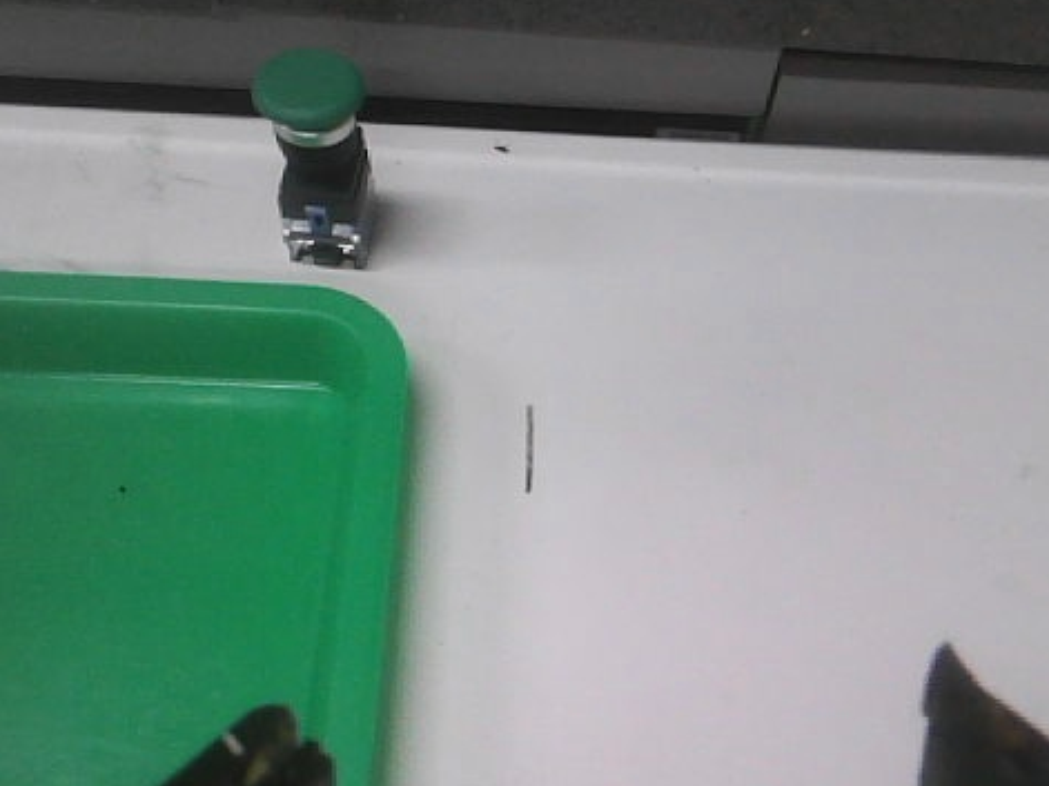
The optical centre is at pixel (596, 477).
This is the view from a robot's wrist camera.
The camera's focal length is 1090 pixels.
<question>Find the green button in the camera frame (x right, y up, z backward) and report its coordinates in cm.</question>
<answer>(-9.9, 13.3, -37.8)</answer>
